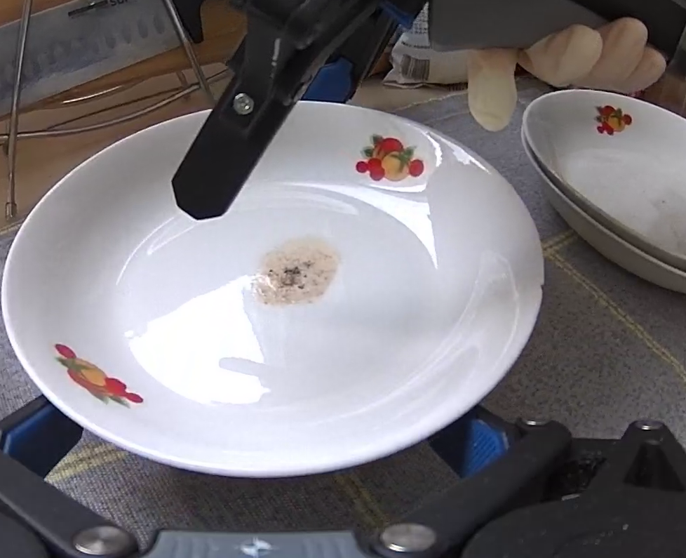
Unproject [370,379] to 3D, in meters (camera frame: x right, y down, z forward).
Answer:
(0.008, 0.029, 0.152)

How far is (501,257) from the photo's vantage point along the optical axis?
0.522 feet

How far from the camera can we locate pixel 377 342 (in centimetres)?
16.3

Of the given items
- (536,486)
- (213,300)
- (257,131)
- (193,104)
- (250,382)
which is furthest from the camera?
(193,104)

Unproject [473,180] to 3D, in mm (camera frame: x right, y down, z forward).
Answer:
(48, -35, 183)

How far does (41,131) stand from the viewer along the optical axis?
28.8cm

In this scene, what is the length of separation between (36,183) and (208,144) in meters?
0.209

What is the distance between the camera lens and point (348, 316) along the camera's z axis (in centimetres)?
17.1

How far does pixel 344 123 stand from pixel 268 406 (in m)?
0.122

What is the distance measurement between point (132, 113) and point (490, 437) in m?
0.324

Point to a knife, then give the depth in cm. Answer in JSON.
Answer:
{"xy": [51, 51], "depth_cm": 22.6}

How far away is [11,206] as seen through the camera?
24.4cm

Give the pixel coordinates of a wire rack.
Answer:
(93,23)

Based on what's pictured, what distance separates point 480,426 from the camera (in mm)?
110

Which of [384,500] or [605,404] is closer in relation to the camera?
[384,500]

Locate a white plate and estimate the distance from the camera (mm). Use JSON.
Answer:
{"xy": [276, 297], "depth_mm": 173}

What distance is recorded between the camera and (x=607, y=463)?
0.268ft

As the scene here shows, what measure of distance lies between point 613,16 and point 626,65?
1.8cm

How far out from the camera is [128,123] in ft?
1.069

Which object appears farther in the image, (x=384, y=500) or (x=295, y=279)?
(x=295, y=279)
